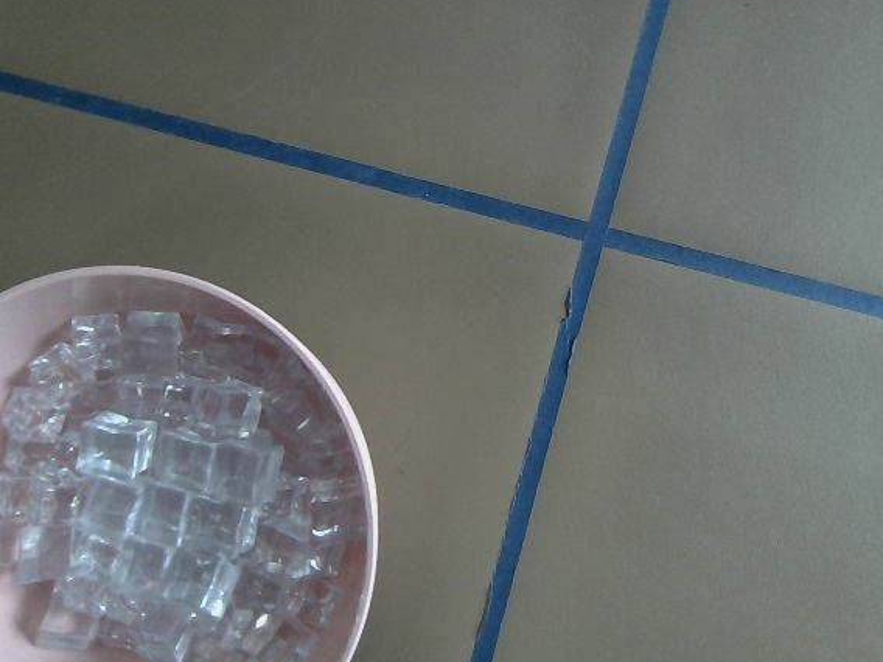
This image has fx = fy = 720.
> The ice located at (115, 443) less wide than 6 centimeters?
yes
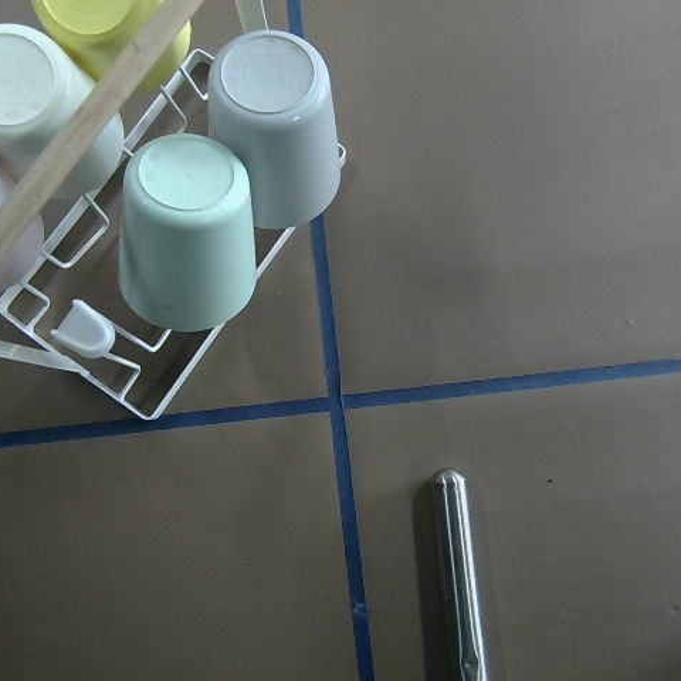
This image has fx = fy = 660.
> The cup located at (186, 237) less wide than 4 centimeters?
no
